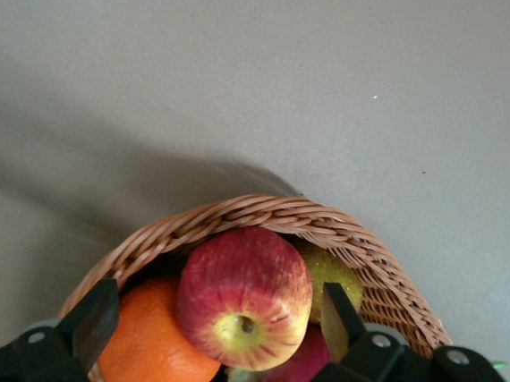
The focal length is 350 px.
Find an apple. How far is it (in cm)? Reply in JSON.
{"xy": [244, 290], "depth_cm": 16.0}
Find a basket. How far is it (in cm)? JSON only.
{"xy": [157, 248], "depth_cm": 18.3}
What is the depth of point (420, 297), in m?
0.242
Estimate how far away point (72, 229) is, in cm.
23.7
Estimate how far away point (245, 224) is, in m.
0.190
